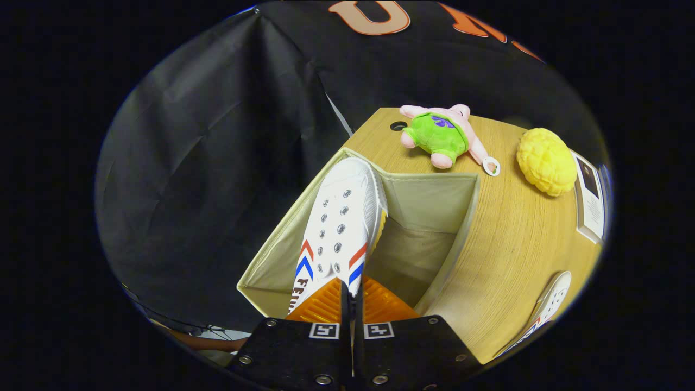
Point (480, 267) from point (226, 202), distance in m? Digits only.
0.88
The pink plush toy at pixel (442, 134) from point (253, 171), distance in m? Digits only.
0.72
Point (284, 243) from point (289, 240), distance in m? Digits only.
0.01
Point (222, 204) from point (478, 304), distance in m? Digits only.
0.91
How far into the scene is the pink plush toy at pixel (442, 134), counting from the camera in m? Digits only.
0.33
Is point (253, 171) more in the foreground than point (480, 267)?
nope
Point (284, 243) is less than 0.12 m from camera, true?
nope
